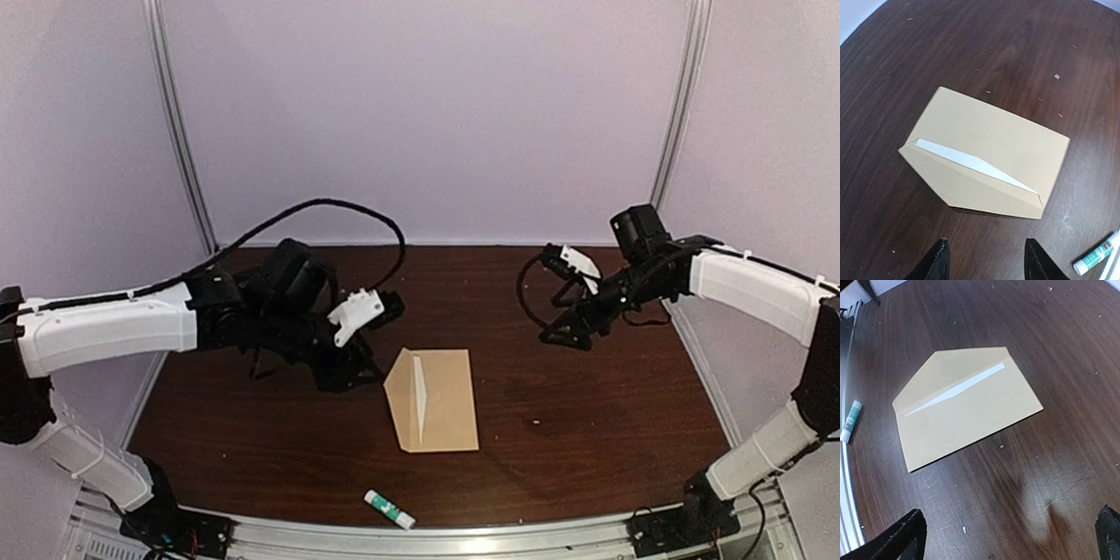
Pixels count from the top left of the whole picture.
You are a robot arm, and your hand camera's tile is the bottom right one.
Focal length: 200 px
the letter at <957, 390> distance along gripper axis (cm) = 24.0
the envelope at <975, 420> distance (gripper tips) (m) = 0.210
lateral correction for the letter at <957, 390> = left
